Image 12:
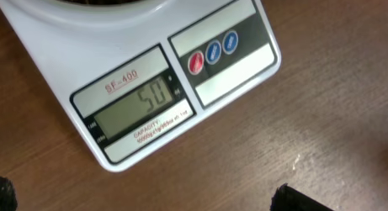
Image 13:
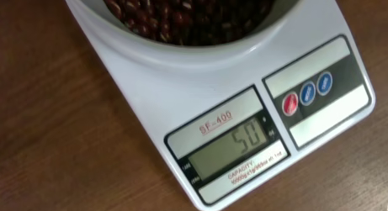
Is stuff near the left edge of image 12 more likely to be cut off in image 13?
no

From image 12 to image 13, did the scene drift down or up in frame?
down

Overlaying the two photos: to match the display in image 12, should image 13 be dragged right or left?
left

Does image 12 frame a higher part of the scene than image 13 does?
no

